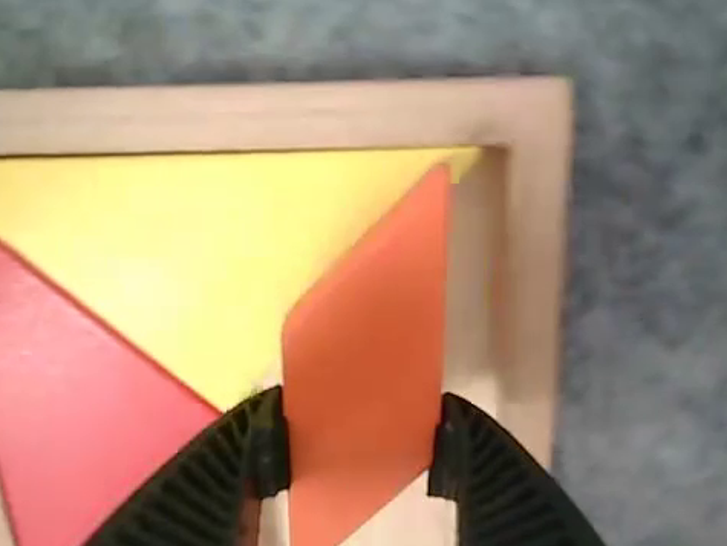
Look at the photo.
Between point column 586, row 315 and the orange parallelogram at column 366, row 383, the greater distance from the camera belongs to point column 586, row 315.
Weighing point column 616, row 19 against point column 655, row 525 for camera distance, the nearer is point column 616, row 19.
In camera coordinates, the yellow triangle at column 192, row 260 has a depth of 12.9 centimeters.
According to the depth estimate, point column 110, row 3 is 12.0 centimeters from the camera.
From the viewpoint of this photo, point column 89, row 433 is 14.4 centimeters away.
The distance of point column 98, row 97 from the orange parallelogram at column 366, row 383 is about 6.7 centimeters.
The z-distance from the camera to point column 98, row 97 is 12.1 centimeters.
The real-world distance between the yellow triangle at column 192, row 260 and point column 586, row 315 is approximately 7.7 centimeters.
